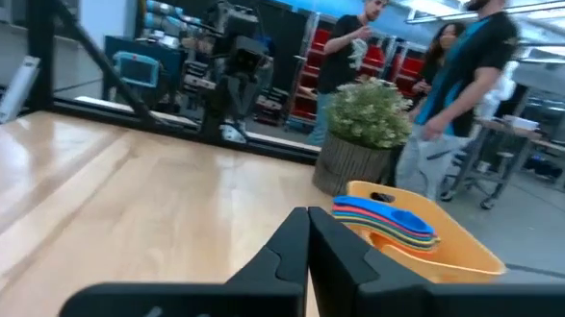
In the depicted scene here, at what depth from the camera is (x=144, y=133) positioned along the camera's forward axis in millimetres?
682

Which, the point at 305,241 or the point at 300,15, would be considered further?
the point at 300,15

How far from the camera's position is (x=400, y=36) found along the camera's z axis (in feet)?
15.091

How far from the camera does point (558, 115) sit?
4203 millimetres

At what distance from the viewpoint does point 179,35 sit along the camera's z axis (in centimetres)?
261.2

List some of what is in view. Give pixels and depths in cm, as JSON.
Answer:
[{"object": "table", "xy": [158, 212], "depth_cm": 41.3}]

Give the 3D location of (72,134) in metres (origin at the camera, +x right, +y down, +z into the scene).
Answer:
(-0.402, -0.047, 0.580)

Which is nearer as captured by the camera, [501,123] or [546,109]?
[501,123]

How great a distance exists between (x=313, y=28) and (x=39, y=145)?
4.251m

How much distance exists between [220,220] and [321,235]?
37.5 cm

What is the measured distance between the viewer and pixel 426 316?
0.116ft

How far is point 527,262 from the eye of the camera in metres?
2.498

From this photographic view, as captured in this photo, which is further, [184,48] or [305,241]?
[184,48]

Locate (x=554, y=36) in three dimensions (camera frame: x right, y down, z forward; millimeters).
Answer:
(3586, -1615, 4204)

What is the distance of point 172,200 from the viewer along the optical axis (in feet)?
1.485

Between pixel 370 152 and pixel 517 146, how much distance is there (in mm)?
3955

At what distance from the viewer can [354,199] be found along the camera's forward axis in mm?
436

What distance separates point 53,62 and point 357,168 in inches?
25.63
